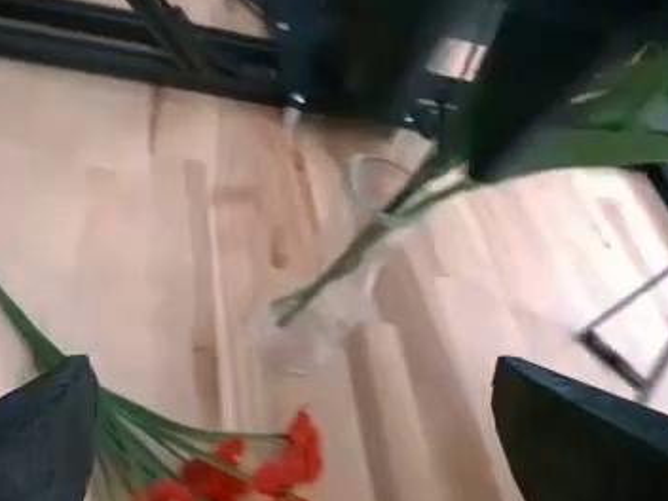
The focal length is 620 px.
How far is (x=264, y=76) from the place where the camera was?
545mm

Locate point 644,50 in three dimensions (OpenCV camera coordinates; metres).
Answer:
(0.091, -0.059, 0.199)

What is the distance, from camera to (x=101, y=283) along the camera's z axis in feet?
1.220

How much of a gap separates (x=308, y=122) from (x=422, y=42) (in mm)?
416

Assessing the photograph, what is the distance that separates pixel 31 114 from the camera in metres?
0.436

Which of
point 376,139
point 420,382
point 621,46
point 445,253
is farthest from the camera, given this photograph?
point 376,139

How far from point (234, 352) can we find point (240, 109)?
241 millimetres

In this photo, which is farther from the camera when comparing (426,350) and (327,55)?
(327,55)

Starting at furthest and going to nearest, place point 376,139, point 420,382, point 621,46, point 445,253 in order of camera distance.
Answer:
point 376,139 → point 445,253 → point 420,382 → point 621,46

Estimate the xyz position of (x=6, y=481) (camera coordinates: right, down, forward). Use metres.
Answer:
(-0.038, 0.027, 0.066)

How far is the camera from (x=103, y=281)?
0.373 meters

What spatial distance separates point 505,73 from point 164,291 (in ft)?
0.855

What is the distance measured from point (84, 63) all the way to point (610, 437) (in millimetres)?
498

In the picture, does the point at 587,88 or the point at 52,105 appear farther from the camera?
the point at 52,105

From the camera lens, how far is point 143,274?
1.277 feet

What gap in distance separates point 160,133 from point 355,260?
23.2 centimetres

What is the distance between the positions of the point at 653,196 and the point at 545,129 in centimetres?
57.2

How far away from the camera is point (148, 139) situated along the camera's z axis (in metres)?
0.467

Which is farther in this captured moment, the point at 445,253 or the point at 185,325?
the point at 445,253

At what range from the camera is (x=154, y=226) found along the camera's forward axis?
0.417m

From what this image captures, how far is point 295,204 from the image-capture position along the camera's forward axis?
1.596 ft

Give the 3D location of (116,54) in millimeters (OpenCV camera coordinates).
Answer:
(-179, -162, 492)

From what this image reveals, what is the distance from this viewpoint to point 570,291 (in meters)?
0.548
